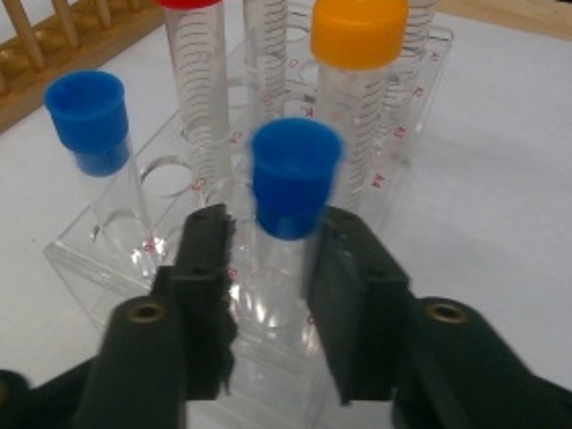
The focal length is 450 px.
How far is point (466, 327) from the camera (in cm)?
6.6
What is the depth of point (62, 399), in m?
0.063
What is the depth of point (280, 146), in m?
0.065
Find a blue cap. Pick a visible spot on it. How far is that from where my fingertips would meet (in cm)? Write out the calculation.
Where the fingertips would meet: at (261, 246), depth ~ 11.2 cm
Blue cap: at (84, 101), depth ~ 9.2 cm
Forward = object depth - fingertip depth = 9.2 - 11.2 = -2.0 cm
Right of the fingertips ~ -3.8 cm
Down from the fingertips ~ -3.1 cm
Straight-line distance = sqrt(forward**2 + right**2 + down**2) = sqrt((-2.0)**2 + (-3.8)**2 + (-3.1)**2) = 5.3 cm
